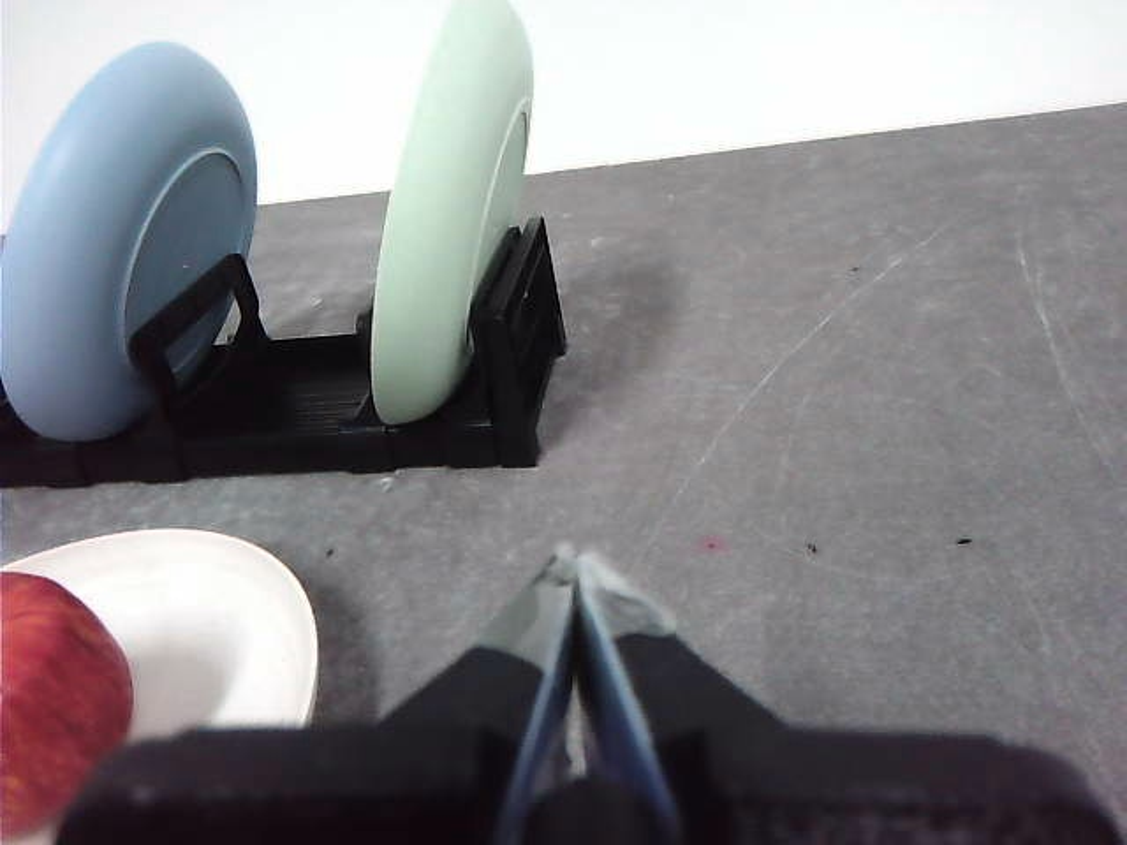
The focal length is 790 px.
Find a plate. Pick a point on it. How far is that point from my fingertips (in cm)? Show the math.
Where the fingertips would meet: pixel (576, 573), depth ≈ 13.4 cm
Plate: pixel (143, 180), depth ≈ 32.8 cm
Ahead = object depth − fingertip depth = 32.8 − 13.4 = 19.4 cm
Right of the fingertips ≈ -17.8 cm
Down from the fingertips ≈ -12.5 cm
Total distance = √(ahead² + right² + down²) = √(19.4² + (-17.8)² + (-12.5)²) = 29.1 cm
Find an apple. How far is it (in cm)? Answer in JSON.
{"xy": [64, 669], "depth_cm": 22.8}
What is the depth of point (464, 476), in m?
0.37
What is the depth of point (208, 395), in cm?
42.5
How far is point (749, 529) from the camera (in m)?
0.31
